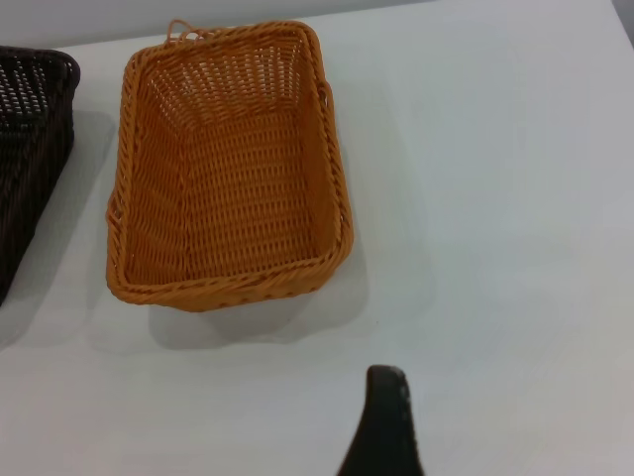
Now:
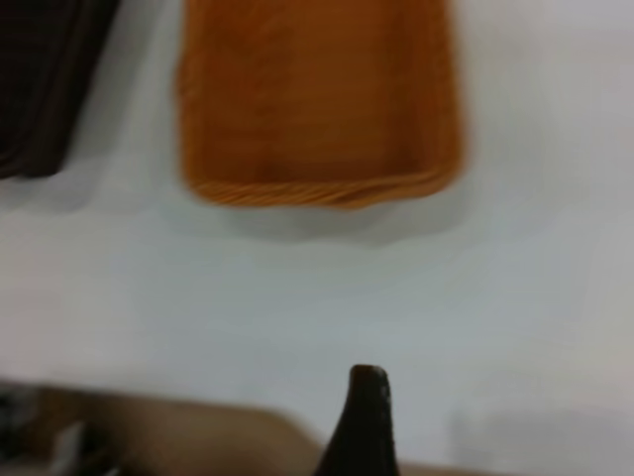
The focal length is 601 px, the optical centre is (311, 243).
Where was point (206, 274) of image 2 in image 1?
[135, 380]
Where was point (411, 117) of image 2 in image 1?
[313, 227]
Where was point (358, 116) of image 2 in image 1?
[268, 231]
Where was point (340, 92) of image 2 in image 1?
[252, 214]
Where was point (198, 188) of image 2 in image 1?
[127, 288]
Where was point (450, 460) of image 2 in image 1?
out of view
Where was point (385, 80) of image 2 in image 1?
[289, 202]
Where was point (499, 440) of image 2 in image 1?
out of view
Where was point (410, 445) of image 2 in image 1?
out of view
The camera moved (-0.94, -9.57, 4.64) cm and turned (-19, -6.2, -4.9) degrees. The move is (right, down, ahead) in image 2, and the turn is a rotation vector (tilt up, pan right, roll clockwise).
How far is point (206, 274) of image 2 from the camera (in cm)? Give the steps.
Match in image 1: (135, 380)
Lens distortion: small
Corrected for the turn = (135, 380) rotated by (19, 6.2, 4.9) degrees = (204, 165)
Shift in y = 165 - 274 = -109 px
Pixels from centre = 165 - 243 = -78 px
Depth = (focal length · move down - pixels from centre · move ahead) / shift = (601 · (-9.57) - (-78) · 4.64) / (-109) = (-5751.57 - (-361.92)) / (-109) = -5389.65 / (-109) = 49.4 cm
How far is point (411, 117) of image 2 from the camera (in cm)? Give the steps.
Match in image 1: (313, 227)
Lens distortion: small
Corrected for the turn = (313, 227) rotated by (19, 6.2, 4.9) degrees = (392, 20)
Shift in y = 20 - 117 = -97 px
Pixels from centre = 20 - 243 = -223 px
Depth = (focal length · move down - pixels from centre · move ahead) / shift = (601 · (-9.57) - (-223) · 4.64) / (-97) = (-5751.57 - (-1034.72)) / (-97) = -4716.85 / (-97) = 48.6 cm
